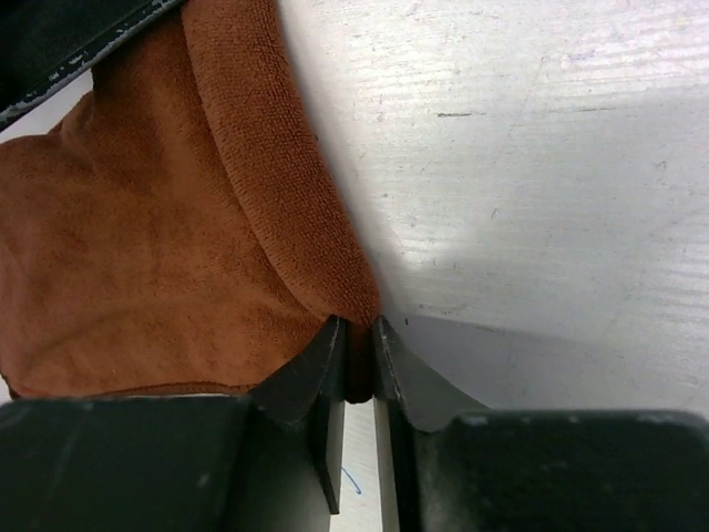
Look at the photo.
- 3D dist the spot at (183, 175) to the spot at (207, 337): 3 inches
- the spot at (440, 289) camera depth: 5 inches
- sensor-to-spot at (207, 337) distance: 7 inches
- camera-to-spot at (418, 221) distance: 5 inches
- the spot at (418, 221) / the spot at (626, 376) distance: 3 inches
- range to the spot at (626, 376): 5 inches
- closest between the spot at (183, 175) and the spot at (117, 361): the spot at (183, 175)
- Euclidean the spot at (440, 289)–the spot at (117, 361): 7 inches
